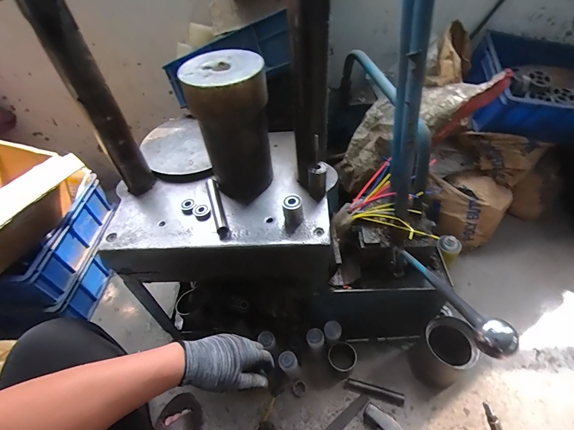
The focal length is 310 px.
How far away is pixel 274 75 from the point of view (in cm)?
78.9

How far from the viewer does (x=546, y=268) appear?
3.297ft

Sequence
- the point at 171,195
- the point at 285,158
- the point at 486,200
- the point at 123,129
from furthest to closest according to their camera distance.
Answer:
the point at 486,200, the point at 285,158, the point at 171,195, the point at 123,129

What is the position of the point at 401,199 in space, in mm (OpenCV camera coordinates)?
(230, -31, 630)

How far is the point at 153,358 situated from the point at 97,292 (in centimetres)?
71.2

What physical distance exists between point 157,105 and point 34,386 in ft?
3.585

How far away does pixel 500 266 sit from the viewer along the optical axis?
1014 mm

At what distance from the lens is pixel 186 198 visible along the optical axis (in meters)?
0.689

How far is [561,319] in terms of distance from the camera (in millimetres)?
877

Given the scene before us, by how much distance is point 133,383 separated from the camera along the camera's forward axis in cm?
40.9

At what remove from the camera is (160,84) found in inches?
47.04

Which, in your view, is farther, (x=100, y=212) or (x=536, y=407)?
(x=100, y=212)

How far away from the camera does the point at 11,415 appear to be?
13.08 inches

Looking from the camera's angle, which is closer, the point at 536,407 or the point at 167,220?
the point at 167,220

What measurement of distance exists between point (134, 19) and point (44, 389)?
2.914ft

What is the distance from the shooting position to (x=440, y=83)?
78.2 centimetres

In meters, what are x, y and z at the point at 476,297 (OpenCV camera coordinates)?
(0.562, 0.243, 0.929)

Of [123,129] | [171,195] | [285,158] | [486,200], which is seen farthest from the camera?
[486,200]

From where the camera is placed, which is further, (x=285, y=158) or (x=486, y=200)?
(x=486, y=200)

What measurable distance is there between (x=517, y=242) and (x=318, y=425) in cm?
88.4

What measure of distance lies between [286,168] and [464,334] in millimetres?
558

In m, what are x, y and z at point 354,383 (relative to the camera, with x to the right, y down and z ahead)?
(0.171, 0.431, 0.804)

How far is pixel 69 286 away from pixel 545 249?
149.8 centimetres
